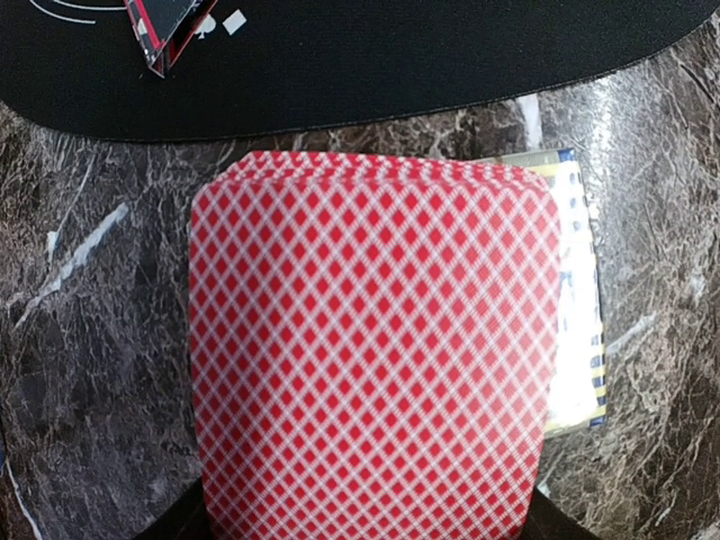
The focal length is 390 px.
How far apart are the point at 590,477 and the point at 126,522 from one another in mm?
174

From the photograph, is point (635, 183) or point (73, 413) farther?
point (73, 413)

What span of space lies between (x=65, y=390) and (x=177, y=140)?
10.6 cm

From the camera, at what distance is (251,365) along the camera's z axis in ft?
0.185

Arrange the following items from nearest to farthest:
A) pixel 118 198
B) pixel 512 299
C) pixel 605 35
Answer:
pixel 512 299
pixel 605 35
pixel 118 198

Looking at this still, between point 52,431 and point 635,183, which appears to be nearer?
point 635,183

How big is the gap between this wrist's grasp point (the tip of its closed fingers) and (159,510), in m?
0.086

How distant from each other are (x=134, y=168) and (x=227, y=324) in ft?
0.271

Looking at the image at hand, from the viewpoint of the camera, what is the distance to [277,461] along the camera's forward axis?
2.24 inches

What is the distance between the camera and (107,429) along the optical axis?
0.378 ft

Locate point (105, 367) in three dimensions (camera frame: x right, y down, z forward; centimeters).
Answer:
(-8.5, 3.3, 11.3)

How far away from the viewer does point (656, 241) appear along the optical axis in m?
0.087

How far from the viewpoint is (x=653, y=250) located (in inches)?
3.43

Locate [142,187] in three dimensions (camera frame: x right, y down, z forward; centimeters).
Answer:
(-6.5, -2.6, 10.7)

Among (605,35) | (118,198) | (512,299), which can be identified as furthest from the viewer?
(118,198)

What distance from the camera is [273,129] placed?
0.322 feet

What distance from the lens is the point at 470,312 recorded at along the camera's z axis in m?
0.055

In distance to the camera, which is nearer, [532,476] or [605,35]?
[532,476]

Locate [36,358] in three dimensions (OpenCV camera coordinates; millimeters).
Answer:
(-129, 36, 119)

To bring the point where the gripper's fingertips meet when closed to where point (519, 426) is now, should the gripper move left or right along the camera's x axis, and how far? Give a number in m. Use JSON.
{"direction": "right", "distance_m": 0.025}

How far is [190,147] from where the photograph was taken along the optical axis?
0.104 metres

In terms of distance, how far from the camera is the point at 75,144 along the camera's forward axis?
0.111 m

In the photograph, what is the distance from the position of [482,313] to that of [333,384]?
2.4 centimetres

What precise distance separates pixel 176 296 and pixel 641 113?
0.150 m

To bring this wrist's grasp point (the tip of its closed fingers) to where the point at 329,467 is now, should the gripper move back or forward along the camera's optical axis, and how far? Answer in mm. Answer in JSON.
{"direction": "back", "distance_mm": 36}

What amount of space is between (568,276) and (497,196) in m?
0.032

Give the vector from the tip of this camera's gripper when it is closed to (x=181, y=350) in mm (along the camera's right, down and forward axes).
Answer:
(-54, -30, 16)
